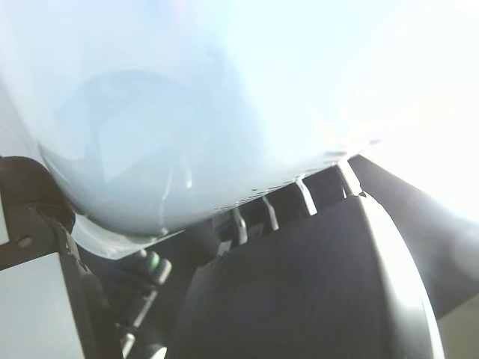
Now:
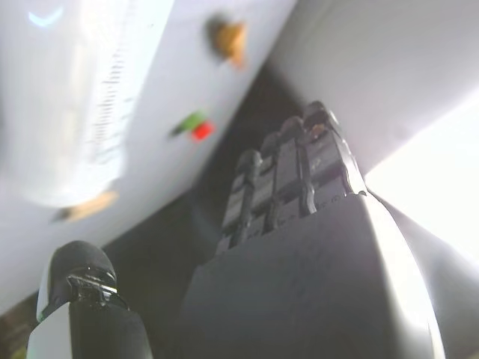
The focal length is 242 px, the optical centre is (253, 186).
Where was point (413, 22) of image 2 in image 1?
out of view
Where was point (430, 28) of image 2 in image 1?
out of view
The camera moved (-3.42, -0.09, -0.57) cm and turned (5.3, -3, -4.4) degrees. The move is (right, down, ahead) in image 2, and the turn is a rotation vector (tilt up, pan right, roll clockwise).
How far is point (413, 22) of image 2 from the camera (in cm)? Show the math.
Same point in image 1: out of view, so can't triangulate
Depth by eye: about 37.3 cm
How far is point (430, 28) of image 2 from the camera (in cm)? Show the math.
Same point in image 1: out of view, so can't triangulate
Depth by eye: about 36.7 cm
